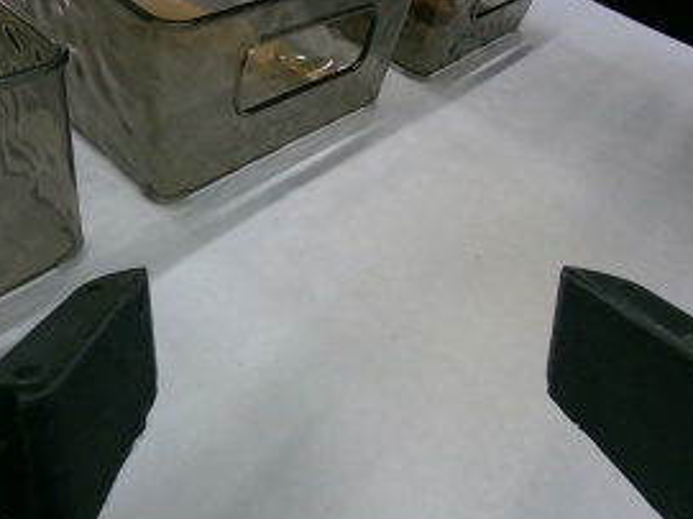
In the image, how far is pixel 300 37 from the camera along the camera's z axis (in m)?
0.314

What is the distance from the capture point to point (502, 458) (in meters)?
0.183

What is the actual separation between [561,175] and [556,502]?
0.184 m

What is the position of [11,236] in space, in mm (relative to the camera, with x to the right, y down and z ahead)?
(-101, -7, 160)

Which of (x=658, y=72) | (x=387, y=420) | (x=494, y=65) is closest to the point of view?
(x=387, y=420)

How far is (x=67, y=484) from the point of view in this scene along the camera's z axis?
65mm

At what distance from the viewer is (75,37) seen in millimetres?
194

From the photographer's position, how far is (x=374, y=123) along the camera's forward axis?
0.294 metres

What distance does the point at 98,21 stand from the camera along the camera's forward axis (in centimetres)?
18.1

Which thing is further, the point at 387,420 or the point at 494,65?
the point at 494,65

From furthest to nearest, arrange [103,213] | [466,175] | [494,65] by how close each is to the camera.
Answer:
[494,65], [466,175], [103,213]

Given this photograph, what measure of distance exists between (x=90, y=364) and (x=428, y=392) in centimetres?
13.9

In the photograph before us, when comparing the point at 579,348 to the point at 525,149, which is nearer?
the point at 579,348

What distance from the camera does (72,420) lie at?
0.067 metres

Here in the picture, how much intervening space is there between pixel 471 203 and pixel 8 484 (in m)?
0.237

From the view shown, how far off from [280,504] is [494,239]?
0.155m

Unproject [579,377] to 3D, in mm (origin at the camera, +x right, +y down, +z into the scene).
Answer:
(38, 19, 93)

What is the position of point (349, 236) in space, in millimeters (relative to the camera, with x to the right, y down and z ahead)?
(1, -10, 233)

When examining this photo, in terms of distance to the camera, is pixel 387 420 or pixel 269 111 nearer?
pixel 387 420

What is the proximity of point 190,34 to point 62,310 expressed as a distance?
0.118 m

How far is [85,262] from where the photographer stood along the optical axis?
0.624 feet

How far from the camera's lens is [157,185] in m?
0.212

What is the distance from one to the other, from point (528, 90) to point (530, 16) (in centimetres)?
12.3
